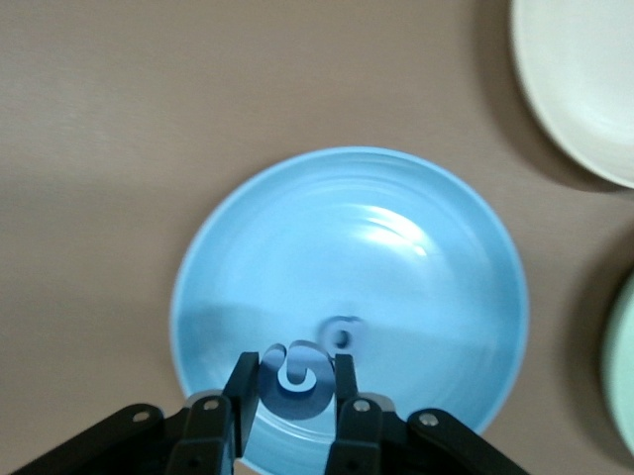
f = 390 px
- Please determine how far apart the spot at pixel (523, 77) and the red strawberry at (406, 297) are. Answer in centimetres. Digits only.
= Not in frame
- How far away does the blue letter sit from the point where this was shot in centimetres? Digits only.
= 14.9
- From where this photo was taken, how far away is the spot at pixel (446, 369) in centimetres? Digits only.
= 23.8
